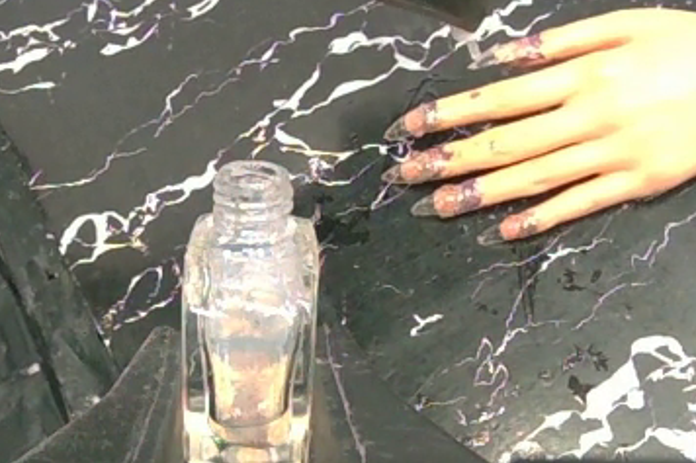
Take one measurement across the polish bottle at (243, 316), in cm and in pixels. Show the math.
Physical size ≈ 1.9 cm
Endpoints: (185, 313), (313, 320)
Size in pixels = sqrt((313 - 185)^2 + (320 - 313)^2) = 128 px
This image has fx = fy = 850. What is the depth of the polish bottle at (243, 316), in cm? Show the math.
Depth = focal length * physical size / size in pixels = 850 * 1.9 / 128 = 12.6 cm
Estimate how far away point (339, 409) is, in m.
0.101
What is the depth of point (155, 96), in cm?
46.3
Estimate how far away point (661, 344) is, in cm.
35.7
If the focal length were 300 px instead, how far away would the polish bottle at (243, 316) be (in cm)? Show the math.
Depth = focal length * physical size / size in pixels = 300 * 1.9 / 128 = 4.5 cm
